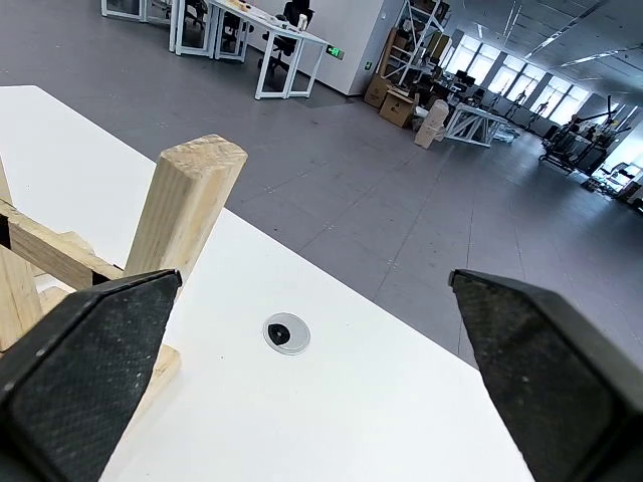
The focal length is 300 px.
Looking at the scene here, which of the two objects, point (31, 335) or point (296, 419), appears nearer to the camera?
point (31, 335)

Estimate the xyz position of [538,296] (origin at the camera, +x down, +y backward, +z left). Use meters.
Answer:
(0.008, -0.063, -0.046)

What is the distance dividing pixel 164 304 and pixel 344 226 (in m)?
1.865

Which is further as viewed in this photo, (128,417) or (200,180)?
(200,180)

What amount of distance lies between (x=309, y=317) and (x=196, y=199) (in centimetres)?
26.6

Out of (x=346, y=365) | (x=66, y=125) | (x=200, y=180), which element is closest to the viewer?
(x=200, y=180)

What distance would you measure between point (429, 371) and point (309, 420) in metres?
0.173

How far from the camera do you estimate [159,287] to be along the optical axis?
8.5 centimetres

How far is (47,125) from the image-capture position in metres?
0.487

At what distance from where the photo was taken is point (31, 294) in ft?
0.767

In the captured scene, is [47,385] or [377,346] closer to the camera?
[47,385]

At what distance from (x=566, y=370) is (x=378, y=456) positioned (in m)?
0.285

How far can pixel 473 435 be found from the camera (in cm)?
33.5

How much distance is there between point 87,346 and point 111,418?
1.9 cm

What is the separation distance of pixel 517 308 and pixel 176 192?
0.129m

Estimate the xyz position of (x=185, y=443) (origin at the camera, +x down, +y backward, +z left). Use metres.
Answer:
(0.145, -0.241, 0.104)

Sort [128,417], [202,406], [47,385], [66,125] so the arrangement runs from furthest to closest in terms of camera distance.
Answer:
[66,125]
[202,406]
[128,417]
[47,385]

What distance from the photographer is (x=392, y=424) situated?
0.313 m

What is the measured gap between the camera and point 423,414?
0.334 m

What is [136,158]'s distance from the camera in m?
0.503

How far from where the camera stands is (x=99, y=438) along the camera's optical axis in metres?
0.063

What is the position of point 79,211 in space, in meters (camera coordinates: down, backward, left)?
(-0.060, -0.379, 0.295)

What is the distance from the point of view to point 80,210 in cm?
38.1
